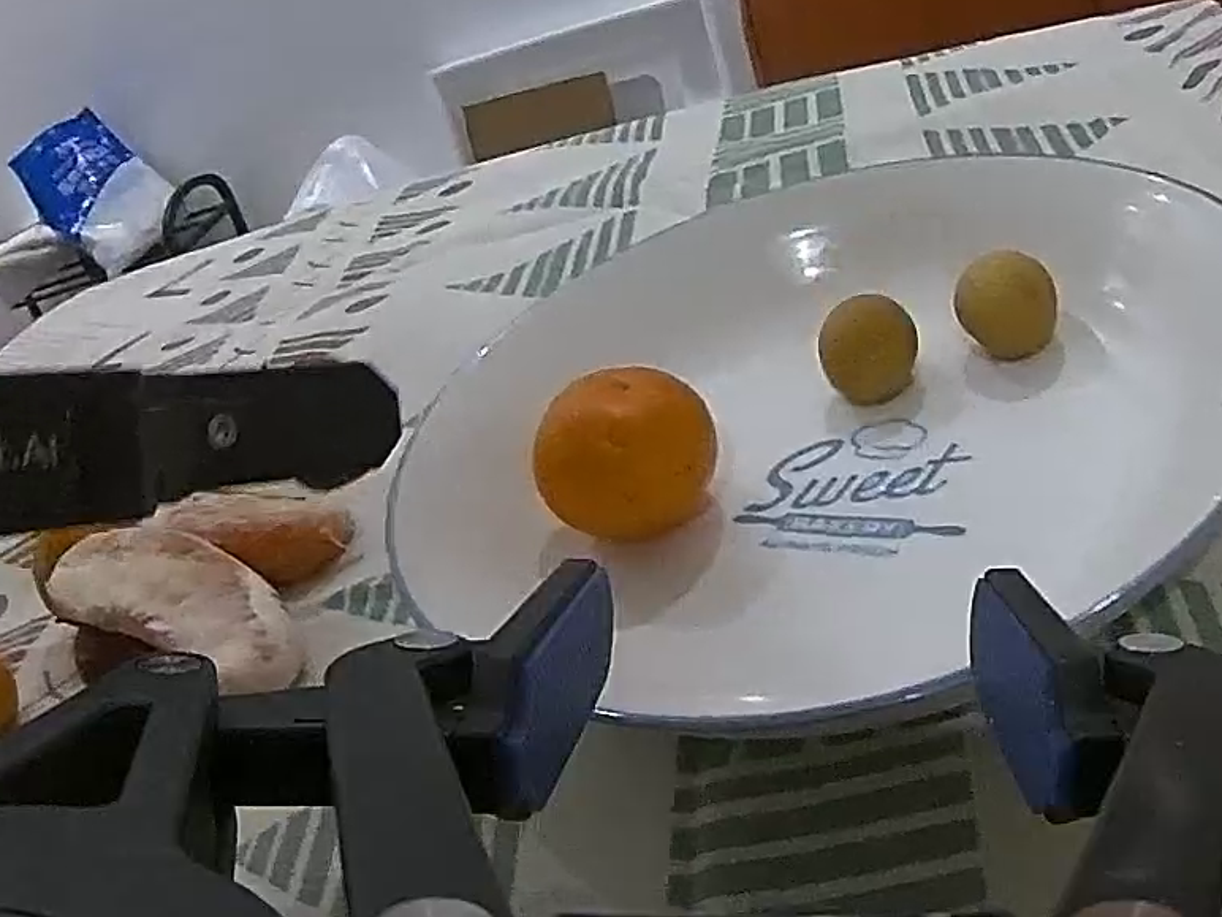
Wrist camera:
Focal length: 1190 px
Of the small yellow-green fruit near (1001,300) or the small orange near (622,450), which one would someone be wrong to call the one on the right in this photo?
The small orange
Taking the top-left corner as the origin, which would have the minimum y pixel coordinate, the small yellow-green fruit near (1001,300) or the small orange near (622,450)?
The small yellow-green fruit
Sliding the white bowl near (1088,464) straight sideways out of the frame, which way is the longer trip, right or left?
Left
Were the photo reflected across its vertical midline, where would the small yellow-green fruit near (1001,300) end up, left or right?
Left
